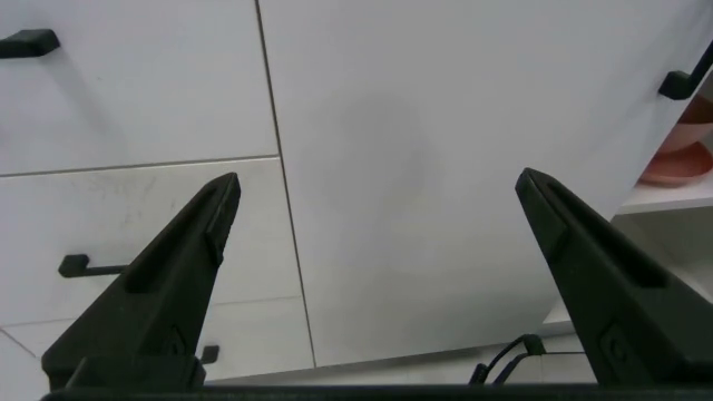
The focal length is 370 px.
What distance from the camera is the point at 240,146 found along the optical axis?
303 mm

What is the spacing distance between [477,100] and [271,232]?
0.227 m

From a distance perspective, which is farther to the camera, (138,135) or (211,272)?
(138,135)

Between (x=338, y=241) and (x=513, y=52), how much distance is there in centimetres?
23.3

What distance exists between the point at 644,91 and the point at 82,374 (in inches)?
15.60

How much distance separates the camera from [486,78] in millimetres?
284

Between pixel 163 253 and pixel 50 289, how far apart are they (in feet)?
1.411

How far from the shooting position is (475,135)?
0.318m

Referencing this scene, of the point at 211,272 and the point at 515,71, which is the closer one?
the point at 211,272

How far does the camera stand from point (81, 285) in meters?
0.401

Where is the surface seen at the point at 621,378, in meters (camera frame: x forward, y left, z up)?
(0.082, -0.058, -0.037)

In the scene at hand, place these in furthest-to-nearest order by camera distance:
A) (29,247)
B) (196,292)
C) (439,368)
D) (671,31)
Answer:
(439,368)
(29,247)
(671,31)
(196,292)

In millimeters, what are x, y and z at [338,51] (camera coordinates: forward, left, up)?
(259, 14, 111)

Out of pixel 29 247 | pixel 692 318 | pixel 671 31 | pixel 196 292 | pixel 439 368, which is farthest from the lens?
pixel 439 368

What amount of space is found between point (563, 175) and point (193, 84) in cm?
33.9

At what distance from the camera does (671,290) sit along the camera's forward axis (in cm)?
7.8

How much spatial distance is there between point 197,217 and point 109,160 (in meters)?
0.258

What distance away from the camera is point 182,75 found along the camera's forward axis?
0.260m

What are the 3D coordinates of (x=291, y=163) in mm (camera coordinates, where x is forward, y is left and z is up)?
(318, 57, 39)

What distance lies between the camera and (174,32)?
0.241 meters

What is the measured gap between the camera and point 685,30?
27.6 centimetres

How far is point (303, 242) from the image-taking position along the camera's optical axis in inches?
15.11
